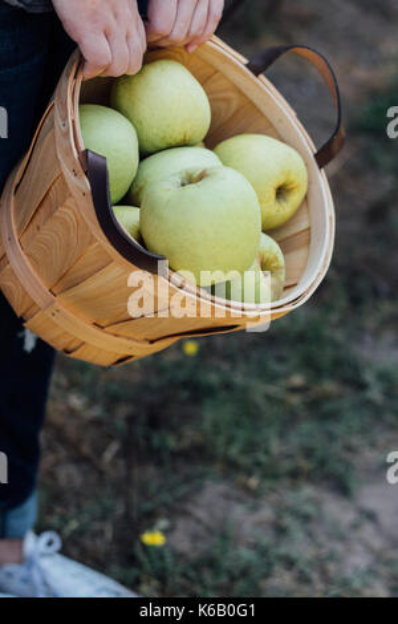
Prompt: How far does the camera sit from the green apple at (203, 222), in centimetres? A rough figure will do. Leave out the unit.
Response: 65

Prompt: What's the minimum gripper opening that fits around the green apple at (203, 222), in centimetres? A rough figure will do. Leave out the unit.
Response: 8

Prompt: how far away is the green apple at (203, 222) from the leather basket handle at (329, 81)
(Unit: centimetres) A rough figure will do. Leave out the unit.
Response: 20

